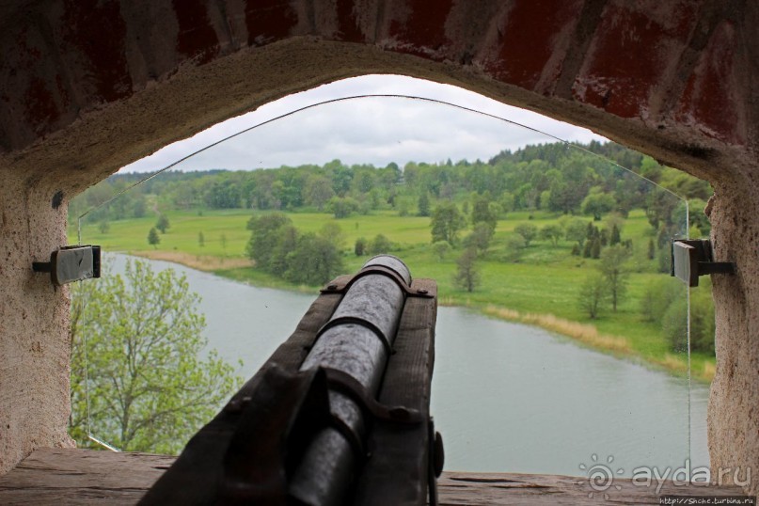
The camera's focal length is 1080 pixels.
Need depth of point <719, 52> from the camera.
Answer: about 103cm
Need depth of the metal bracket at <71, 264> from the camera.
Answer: about 131cm
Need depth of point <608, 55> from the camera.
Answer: about 103cm
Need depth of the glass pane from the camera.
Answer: about 173cm
